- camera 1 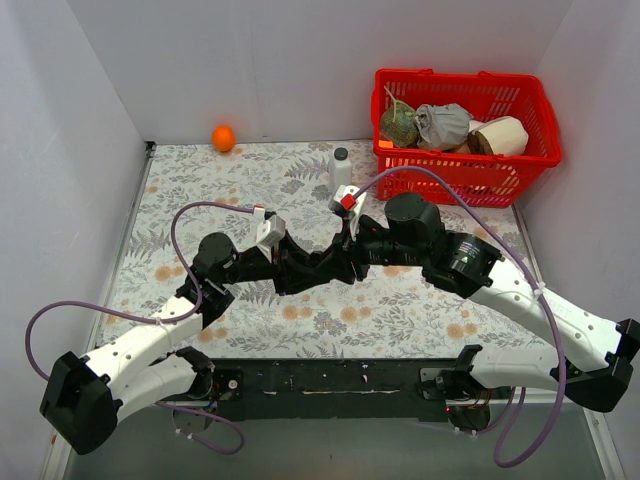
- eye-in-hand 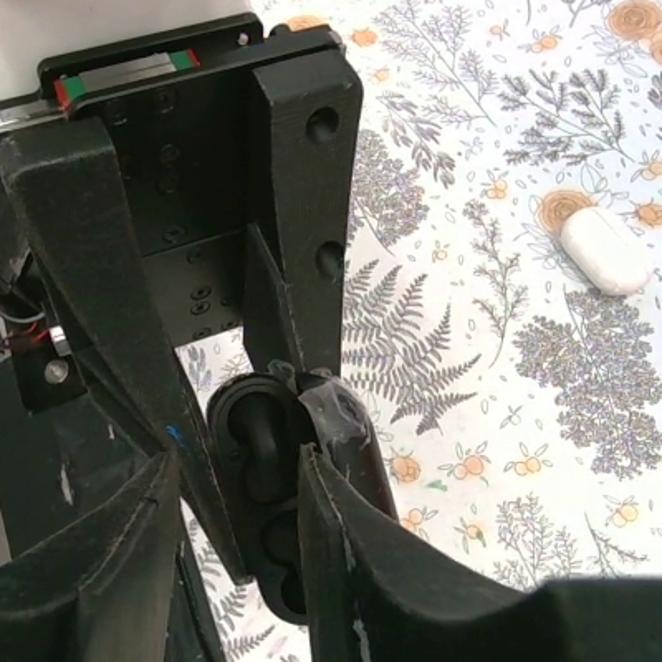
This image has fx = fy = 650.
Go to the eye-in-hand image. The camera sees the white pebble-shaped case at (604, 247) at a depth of 42.9 cm.
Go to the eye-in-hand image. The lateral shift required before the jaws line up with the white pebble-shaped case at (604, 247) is 24.0 cm right.
